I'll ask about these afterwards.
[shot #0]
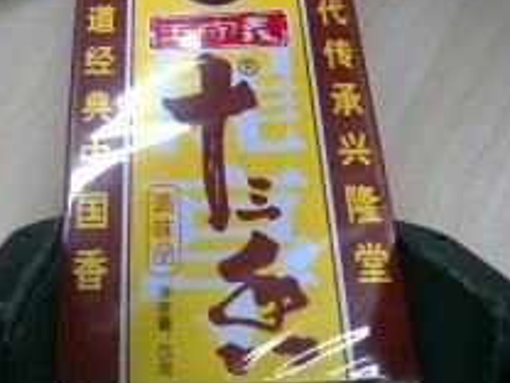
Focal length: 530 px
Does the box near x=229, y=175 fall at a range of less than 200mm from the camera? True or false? True.
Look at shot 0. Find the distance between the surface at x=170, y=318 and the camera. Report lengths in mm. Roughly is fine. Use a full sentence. Relative to the camera, the surface at x=170, y=318 sits at a depth of 76mm.
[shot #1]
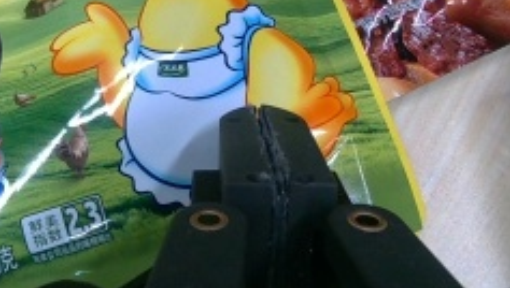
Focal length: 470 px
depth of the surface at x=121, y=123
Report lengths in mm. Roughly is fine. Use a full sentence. The camera sees the surface at x=121, y=123 at a depth of 108mm.
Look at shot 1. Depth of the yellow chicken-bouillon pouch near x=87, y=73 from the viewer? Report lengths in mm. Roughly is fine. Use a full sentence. The yellow chicken-bouillon pouch near x=87, y=73 lies at roughly 111mm from the camera.
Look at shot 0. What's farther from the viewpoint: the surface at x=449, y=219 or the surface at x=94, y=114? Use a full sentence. Between the surface at x=449, y=219 and the surface at x=94, y=114, the one lying at greater depth is the surface at x=449, y=219.
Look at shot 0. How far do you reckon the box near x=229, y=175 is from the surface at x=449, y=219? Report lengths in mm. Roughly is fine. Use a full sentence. Measured point to point, the box near x=229, y=175 and the surface at x=449, y=219 are 66mm apart.
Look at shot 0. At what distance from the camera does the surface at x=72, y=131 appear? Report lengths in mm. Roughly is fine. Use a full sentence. The distance from the camera to the surface at x=72, y=131 is 87mm.
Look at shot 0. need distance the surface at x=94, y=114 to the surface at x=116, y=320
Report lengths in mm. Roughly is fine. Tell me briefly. Straight-line distance, the surface at x=94, y=114 to the surface at x=116, y=320: 35mm.
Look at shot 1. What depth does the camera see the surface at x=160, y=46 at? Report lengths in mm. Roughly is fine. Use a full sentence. The distance from the camera to the surface at x=160, y=46 comes out to 114mm.
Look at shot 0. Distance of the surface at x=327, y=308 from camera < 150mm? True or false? True.
